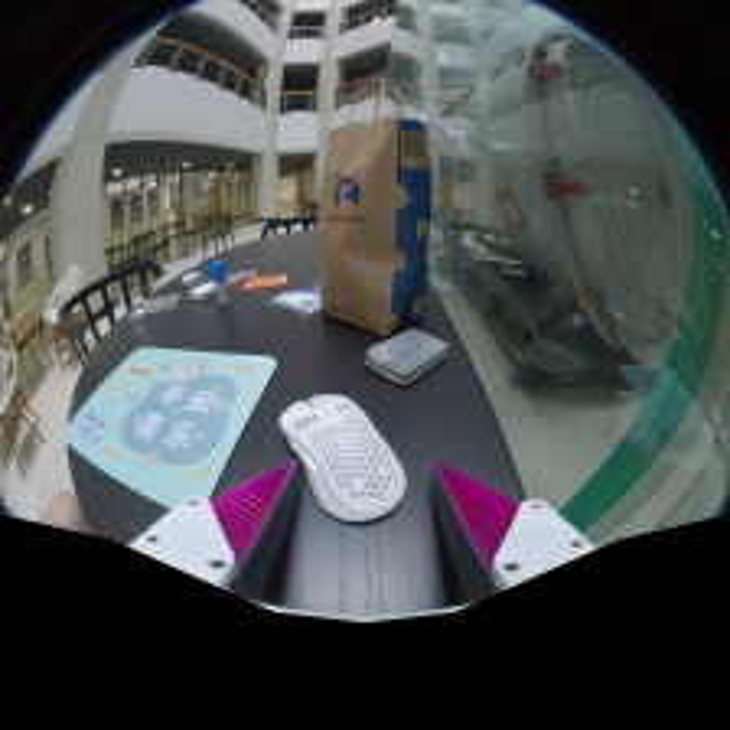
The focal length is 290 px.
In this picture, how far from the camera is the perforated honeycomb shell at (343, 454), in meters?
Approximately 0.197 meters.
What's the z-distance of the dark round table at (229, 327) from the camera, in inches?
Approximately 16.0 inches.
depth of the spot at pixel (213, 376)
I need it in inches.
Approximately 11.9 inches.
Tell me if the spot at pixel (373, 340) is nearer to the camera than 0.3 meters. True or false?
False.
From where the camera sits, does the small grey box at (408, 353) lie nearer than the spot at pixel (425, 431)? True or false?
False.
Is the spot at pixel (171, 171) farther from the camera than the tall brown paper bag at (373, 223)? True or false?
True.
